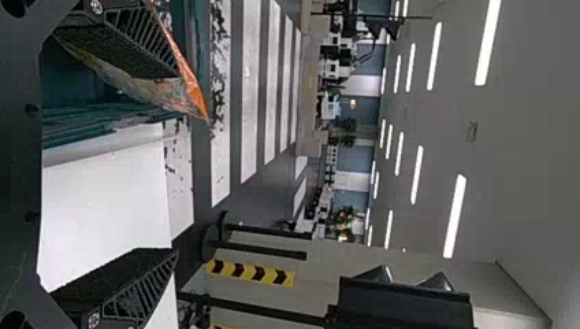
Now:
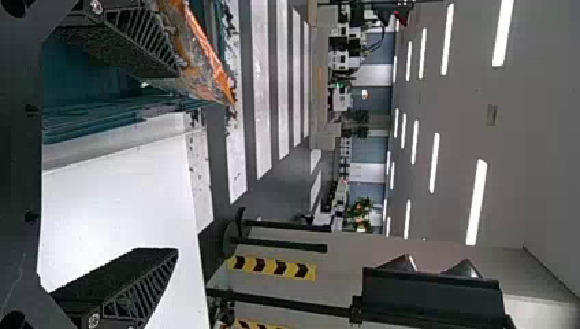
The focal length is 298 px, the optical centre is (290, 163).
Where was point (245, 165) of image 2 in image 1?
[229, 168]
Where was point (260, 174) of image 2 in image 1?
[244, 179]
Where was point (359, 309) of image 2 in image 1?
[333, 318]
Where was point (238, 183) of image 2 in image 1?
[221, 186]
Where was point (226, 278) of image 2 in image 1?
[203, 283]
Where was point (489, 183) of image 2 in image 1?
[467, 197]
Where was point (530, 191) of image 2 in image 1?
[504, 207]
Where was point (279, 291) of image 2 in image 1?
[256, 297]
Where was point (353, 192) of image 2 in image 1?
[337, 200]
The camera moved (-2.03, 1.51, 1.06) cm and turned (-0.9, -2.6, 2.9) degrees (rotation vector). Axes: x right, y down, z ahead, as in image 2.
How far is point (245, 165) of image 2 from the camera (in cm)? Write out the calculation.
Match in image 1: (229, 168)
Lens distortion: small
Without the rotation = (229, 168) rotated by (0.9, 2.6, -2.9) degrees = (243, 166)
Parallax in x = 243 − 245 = -2 px, too small to triangulate
Estimated depth ≈ 301.4 cm
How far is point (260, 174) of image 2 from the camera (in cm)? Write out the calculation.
Match in image 1: (244, 179)
Lens distortion: small
Without the rotation = (244, 179) rotated by (0.9, 2.6, -2.9) degrees = (259, 176)
Parallax in y = 176 − 174 = 2 px, too small to triangulate
Estimated depth ≈ 347.9 cm
